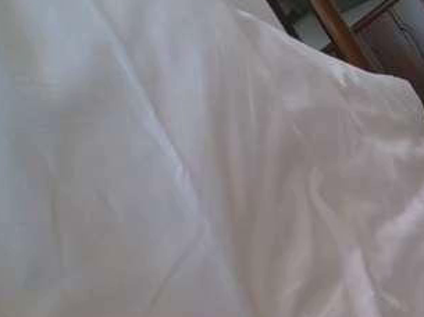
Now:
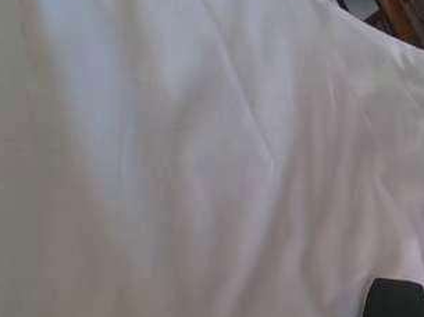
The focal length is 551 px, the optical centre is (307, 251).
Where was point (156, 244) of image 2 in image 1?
[27, 253]
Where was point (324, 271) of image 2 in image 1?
[247, 284]
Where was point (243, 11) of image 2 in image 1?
[146, 16]
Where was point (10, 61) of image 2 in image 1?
out of view
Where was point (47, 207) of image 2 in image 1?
out of view
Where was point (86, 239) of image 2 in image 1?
out of view
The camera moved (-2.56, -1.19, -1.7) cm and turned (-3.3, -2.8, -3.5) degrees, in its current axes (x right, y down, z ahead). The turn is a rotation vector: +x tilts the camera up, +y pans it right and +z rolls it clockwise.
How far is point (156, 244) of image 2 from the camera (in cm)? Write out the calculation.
Same point in image 1: (27, 253)
Lens distortion: small
Corrected for the turn = (27, 253) rotated by (3.3, 2.8, 3.5) degrees = (61, 206)
Parallax in x = 61 - 156 = -95 px
Pixels from centre = 61 - 307 = -246 px
Depth = (focal length · move right - pixels from centre · move ahead) / parallax = (551 · (-2.56) - (-246) · (-1.7)) / (-95) = (-1410.56 - 418.2) / (-95) = -1828.76 / (-95) = 19.3 cm
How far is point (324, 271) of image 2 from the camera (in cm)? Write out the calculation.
Same point in image 1: (247, 284)
Lens distortion: small
Corrected for the turn = (247, 284) rotated by (3.3, 2.8, 3.5) degrees = (273, 249)
Parallax in x = 273 - 324 = -51 px
Pixels from centre = 273 - 307 = -34 px
Depth = (focal length · move right - pixels from centre · move ahead) / parallax = (551 · (-2.56) - (-34) · (-1.7)) / (-51) = (-1410.56 - 57.8) / (-51) = -1468.36 / (-51) = 28.8 cm
